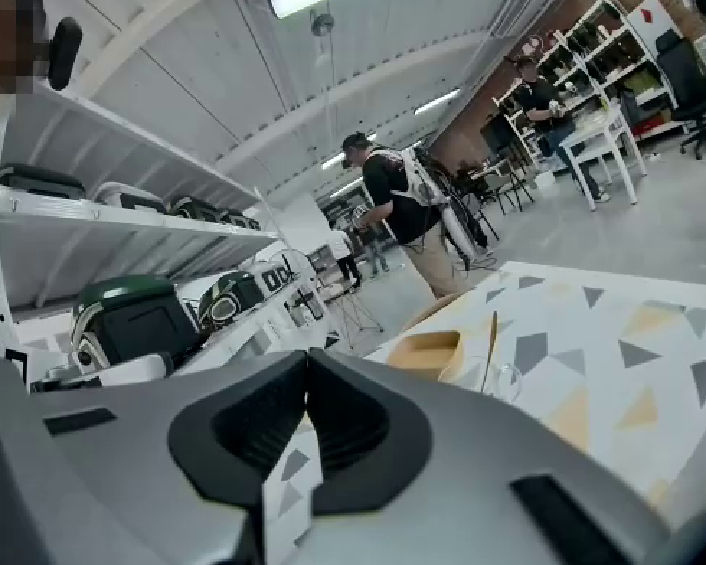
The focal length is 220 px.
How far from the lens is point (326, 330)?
1634mm

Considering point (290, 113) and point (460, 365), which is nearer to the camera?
point (460, 365)

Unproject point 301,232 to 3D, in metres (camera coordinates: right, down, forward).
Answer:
(-1.098, -1.069, 4.484)

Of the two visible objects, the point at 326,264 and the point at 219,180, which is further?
the point at 326,264

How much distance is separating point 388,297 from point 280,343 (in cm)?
182.7

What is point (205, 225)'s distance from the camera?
2.289 ft

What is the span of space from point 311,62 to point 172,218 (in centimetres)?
236.5

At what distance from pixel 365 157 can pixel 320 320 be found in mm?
1375

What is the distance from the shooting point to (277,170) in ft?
11.223

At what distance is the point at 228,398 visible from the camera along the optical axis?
6.2 cm

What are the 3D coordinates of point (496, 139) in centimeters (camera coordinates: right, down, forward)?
(356.1, -316.7, 407.3)

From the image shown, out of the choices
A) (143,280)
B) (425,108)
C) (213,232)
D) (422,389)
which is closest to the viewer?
(422,389)

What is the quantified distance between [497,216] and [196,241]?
4401mm

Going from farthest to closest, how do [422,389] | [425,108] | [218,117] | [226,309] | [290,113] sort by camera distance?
[425,108]
[290,113]
[218,117]
[226,309]
[422,389]

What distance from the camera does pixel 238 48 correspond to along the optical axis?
94.9 centimetres

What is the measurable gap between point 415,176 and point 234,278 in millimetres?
1249

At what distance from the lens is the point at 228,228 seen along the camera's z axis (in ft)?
2.910

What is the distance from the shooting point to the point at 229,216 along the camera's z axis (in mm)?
1138

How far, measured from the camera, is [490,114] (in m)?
3.710

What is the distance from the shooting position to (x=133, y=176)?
0.594m

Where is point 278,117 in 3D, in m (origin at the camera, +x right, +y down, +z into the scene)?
(-0.895, -2.098, 2.139)

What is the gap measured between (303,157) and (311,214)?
1.239m

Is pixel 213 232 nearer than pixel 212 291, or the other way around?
pixel 213 232
